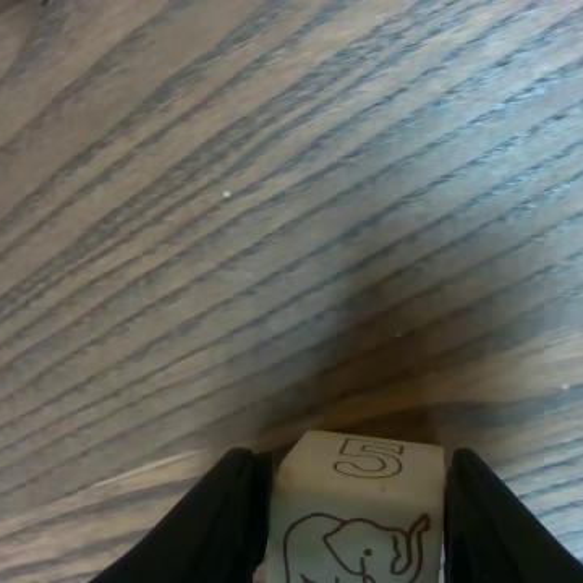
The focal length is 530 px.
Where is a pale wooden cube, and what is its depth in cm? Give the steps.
Location: (357, 517)
Edges: (271, 505), (442, 516)
Apparent size = √((442 − 271)² + (516 − 505)²) = 171 px
Physical size ≈ 2.9 cm
Depth = focal length × physical size / apparent size = 530 × 2.9 / 171 = 9.0 cm
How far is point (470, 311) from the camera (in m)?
0.11
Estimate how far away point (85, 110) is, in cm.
12.9
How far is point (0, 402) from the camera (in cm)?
13.8
